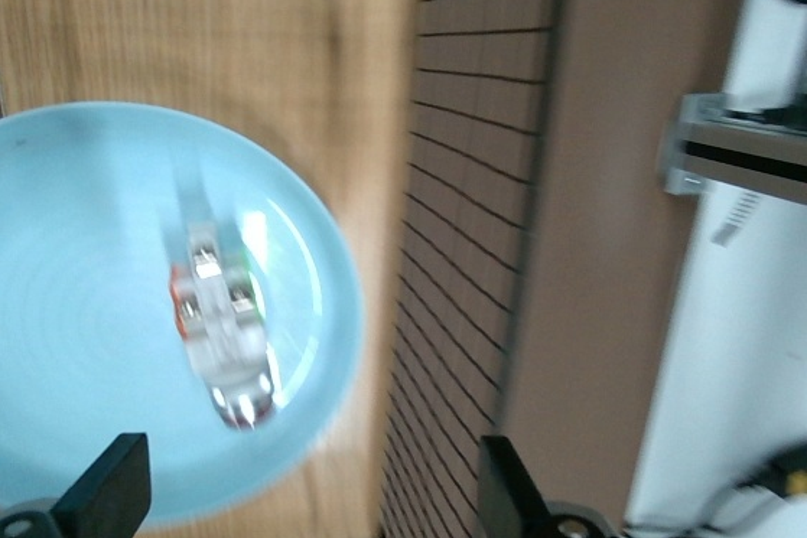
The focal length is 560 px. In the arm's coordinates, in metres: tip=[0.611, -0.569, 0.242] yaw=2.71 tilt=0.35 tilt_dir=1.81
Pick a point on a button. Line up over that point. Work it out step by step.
Button: pixel (224, 322)
Going straight down, the gripper lands at: (284, 344)
Offset right in the picture ≈ -0.023 m
Offset up in the picture ≈ 0.017 m
Picture right, in the arm's axes = (cos(yaw), sin(yaw)) = (cos(2.71), sin(2.71)) = (-0.908, 0.418)
Picture up, in the arm's axes = (-sin(yaw), cos(yaw)) = (-0.418, -0.908)
Move = offset right × picture right + offset up × picture up = -0.023 × (-0.908, 0.418) + 0.017 × (-0.418, -0.908) = (0.014, -0.025) m
New position = tip + move = (0.611, -0.569) + (0.014, -0.025) = (0.625, -0.594) m
Distance to move = √(0.014² + (-0.025)²) = 0.029 m
Lined up before moving (within 0.02 m)? 0.029 ≥ 0.02, so no
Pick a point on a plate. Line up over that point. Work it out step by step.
Plate: pixel (13, 336)
Going straight down, the gripper lands at: (284, 344)
Offset right in the picture ≈ -0.103 m
Offset up in the picture ≈ 0.014 m
Picture right, in the arm's axes = (cos(yaw), sin(yaw)) = (cos(2.71), sin(2.71)) = (-0.908, 0.418)
Picture up, in the arm's axes = (-sin(yaw), cos(yaw)) = (-0.418, -0.908)
Move = offset right × picture right + offset up × picture up = -0.103 × (-0.908, 0.418) + 0.014 × (-0.418, -0.908) = (0.088, -0.056) m
New position = tip + move = (0.611, -0.569) + (0.088, -0.056) = (0.699, -0.625) m
Distance to move = √(0.088² + (-0.056)²) = 0.104 m
Lined up before moving (within 0.02 m)? 0.104 ≥ 0.02, so no
